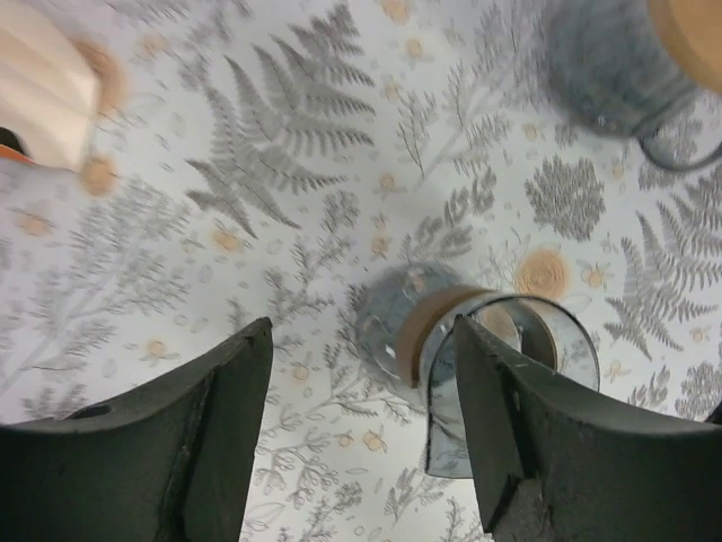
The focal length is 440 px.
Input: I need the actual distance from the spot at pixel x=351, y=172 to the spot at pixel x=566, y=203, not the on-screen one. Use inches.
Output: 6.1 in
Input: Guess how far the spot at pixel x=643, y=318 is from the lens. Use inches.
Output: 12.8 in
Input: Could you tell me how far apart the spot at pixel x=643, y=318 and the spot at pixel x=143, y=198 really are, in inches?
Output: 13.9 in
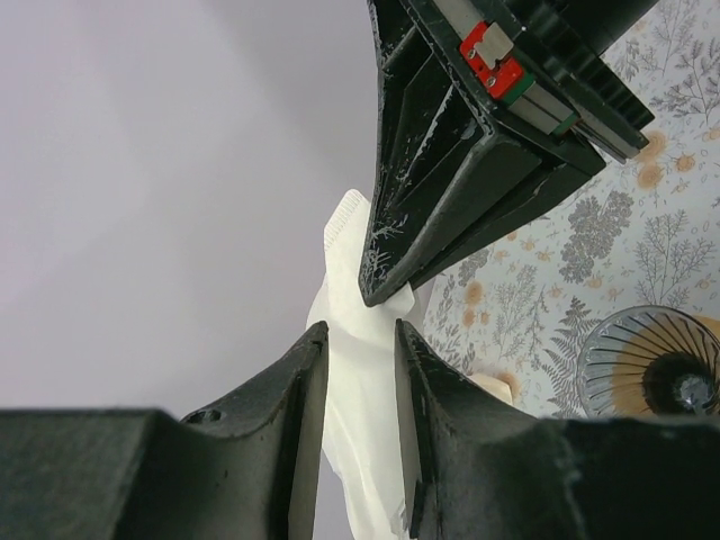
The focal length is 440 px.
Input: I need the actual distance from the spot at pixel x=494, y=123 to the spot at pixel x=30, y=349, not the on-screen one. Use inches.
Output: 27.5 in
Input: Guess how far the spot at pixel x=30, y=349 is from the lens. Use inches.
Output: 23.2 in
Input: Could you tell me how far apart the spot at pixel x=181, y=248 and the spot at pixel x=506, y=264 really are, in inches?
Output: 19.7 in
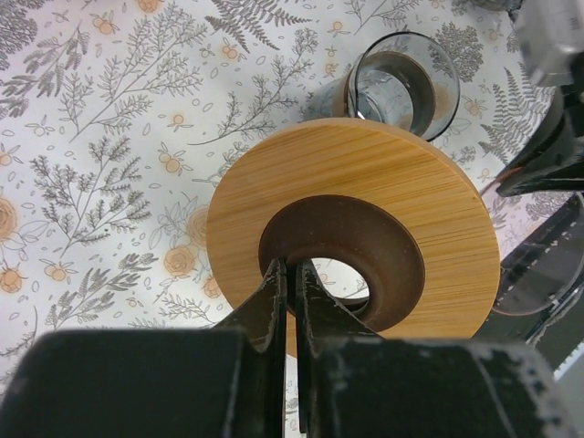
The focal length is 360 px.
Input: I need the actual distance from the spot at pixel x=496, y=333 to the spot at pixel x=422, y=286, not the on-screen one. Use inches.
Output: 12.6 in
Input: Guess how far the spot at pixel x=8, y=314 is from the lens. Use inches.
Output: 12.1 in
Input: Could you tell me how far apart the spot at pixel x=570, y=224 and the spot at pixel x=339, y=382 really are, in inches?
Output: 18.9 in
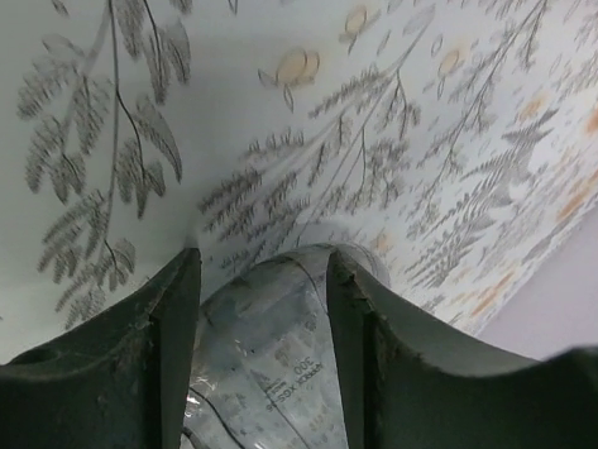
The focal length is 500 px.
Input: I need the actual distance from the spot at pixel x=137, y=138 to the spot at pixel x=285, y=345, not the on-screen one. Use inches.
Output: 3.4 in
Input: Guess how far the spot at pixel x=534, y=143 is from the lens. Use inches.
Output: 11.0 in
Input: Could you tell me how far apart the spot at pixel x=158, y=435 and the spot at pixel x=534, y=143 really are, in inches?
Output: 10.2 in
